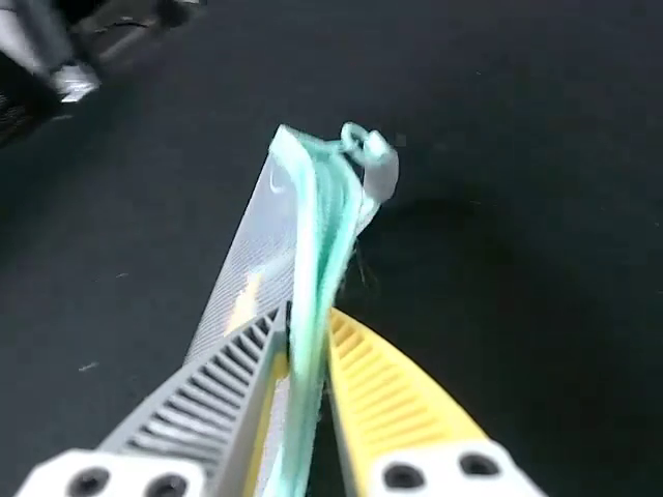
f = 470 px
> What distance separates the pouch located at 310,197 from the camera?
13 centimetres
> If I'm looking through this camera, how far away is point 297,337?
12 centimetres
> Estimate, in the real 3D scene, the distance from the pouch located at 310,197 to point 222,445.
7 centimetres
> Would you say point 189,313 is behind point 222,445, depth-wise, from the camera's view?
yes
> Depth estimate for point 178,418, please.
9 centimetres
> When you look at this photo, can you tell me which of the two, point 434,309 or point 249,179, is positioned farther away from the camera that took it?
point 249,179
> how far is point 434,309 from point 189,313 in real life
17 centimetres
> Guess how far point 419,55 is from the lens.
34 centimetres
